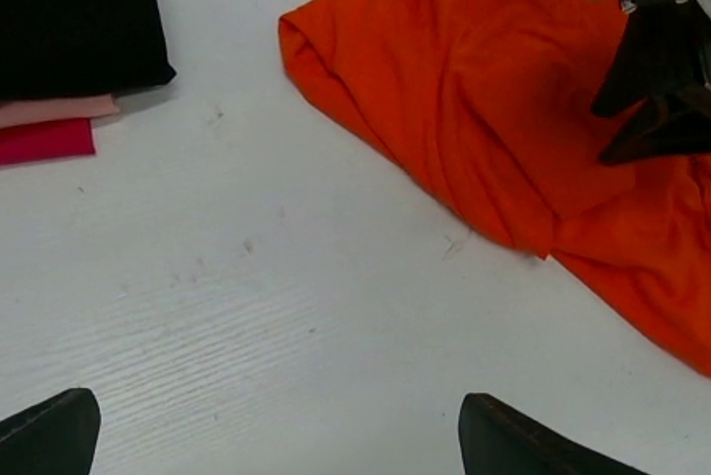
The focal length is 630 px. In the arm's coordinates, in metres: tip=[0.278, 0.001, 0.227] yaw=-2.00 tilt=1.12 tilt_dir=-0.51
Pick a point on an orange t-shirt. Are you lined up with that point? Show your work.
Orange t-shirt: pixel (462, 61)
Going straight down, the gripper lands at: (230, 448)
Gap right in the image: about 0.127 m
Gap up in the image: about 0.225 m
Image right, in the arm's axes = (cos(yaw), sin(yaw)) = (cos(-2.00), sin(-2.00)) = (-0.416, -0.909)
Image up, in the arm's axes = (-sin(yaw), cos(yaw)) = (0.909, -0.416)
Move = gap right * image right + gap up * image up = 0.127 * (-0.416, -0.909) + 0.225 * (0.909, -0.416) = (0.152, -0.209) m
Goal = tip + move = (0.278, 0.001) + (0.152, -0.209) = (0.430, -0.208) m
Distance to move = sqrt(0.152^2 + (-0.209)^2) = 0.258 m
Lined up (within 0.02 m)? 0.258 >= 0.02, so no
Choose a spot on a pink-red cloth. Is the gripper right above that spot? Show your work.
Pink-red cloth: pixel (55, 139)
Going straight down, the gripper lands at: (230, 448)
Gap right in the image: about -0.105 m
Gap up in the image: about 0.170 m
Image right, in the arm's axes = (cos(yaw), sin(yaw)) = (cos(-2.00), sin(-2.00)) = (-0.416, -0.909)
Image up, in the arm's axes = (-sin(yaw), cos(yaw)) = (0.909, -0.416)
Move = gap right * image right + gap up * image up = -0.105 * (-0.416, -0.909) + 0.170 * (0.909, -0.416) = (0.198, 0.025) m
Goal = tip + move = (0.278, 0.001) + (0.198, 0.025) = (0.476, 0.026) m
Distance to move = sqrt(0.198^2 + 0.025^2) = 0.200 m
Lined up (within 0.02 m)? 0.200 >= 0.02, so no
